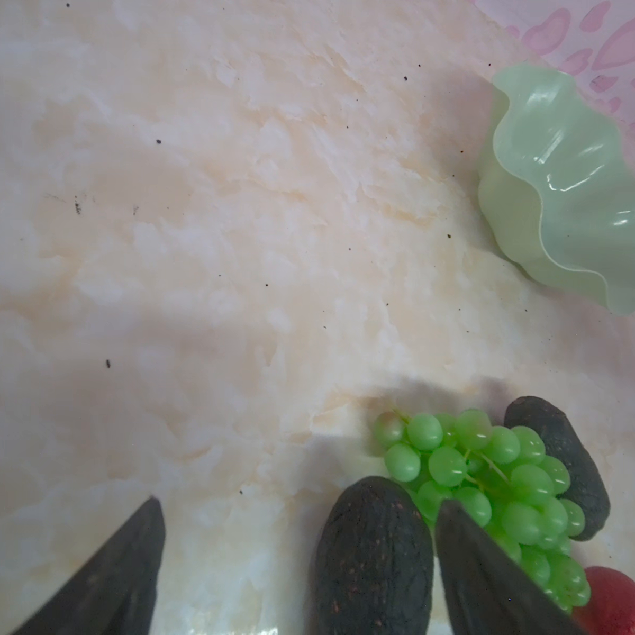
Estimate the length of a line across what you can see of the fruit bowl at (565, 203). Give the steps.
Actual size: about 20.7 cm
Opposite edges: (498, 73), (624, 313)
Size in pixels = sqrt((624 - 498)^2 + (313 - 73)^2) = 271 px
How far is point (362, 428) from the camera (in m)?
0.216
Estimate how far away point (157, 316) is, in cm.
18.1
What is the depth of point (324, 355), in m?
0.218
